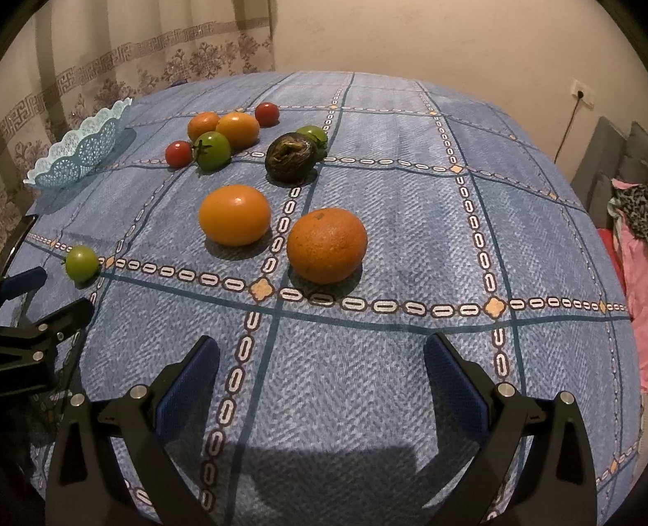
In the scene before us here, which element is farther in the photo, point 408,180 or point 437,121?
point 437,121

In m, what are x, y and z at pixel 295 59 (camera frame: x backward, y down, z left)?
(-0.884, -0.933, 0.128)

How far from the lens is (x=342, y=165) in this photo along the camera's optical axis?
0.645ft

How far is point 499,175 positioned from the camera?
0.186m

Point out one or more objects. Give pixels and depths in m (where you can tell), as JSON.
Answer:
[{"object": "smooth orange fruit", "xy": [234, 214], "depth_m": 0.127}, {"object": "wall socket", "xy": [582, 93]}, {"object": "dark wrinkled fruit", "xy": [291, 157], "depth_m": 0.167}]

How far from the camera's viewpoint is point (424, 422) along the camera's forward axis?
0.088m

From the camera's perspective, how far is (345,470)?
0.254 feet

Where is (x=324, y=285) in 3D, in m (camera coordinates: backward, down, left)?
(-0.131, 0.012, 0.000)

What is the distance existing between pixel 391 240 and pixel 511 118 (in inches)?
16.38

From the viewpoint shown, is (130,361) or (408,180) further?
(408,180)

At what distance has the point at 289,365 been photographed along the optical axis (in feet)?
0.353

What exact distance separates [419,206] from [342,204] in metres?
0.053

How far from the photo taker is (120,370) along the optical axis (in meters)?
0.098

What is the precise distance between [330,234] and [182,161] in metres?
0.186

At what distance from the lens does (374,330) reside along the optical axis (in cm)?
11.6

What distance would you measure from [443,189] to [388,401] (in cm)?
15.5

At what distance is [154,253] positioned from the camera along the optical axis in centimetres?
14.4

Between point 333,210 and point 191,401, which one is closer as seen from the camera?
point 191,401
